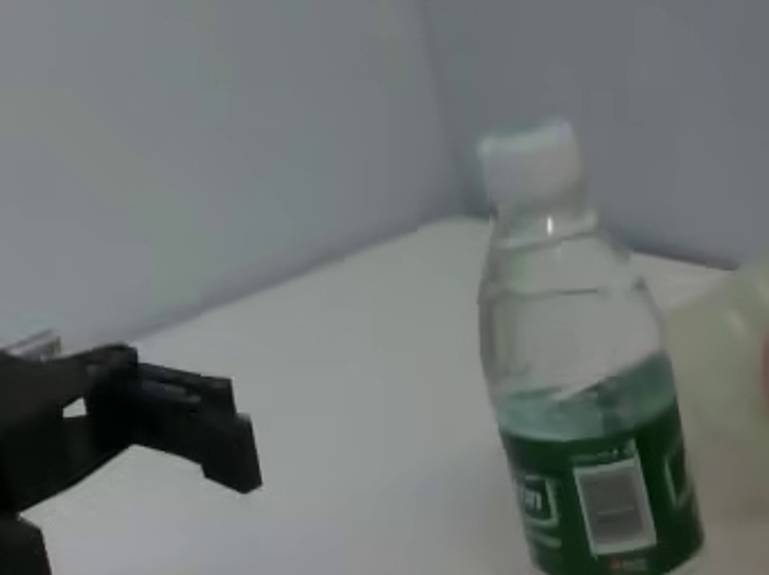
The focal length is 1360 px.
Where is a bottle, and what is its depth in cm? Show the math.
Location: (598, 434)
Endpoints: (494, 408), (673, 370)
Apparent size = √((673 - 494)² + (408 - 370)²) = 183 px
Physical size ≈ 5.8 cm
Distance = focal length × physical size / apparent size = 1360 × 5.8 / 183 = 43.1 cm
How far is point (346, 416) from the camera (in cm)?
71.7
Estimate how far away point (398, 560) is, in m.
0.56
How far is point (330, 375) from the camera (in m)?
0.78
